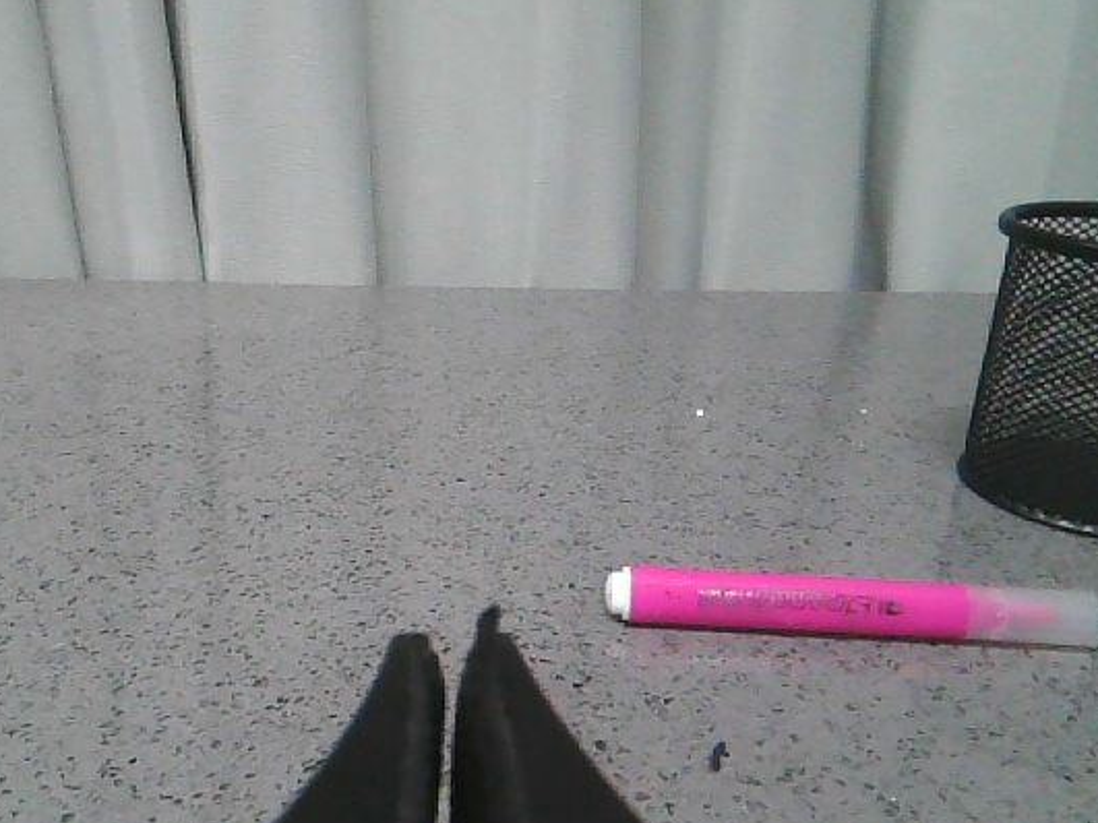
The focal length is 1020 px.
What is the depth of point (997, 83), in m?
0.574
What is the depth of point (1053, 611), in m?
0.279
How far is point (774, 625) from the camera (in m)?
0.283
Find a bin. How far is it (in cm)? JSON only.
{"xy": [1045, 364], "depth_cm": 34.0}
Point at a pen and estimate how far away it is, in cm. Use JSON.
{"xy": [855, 608], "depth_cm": 28.0}
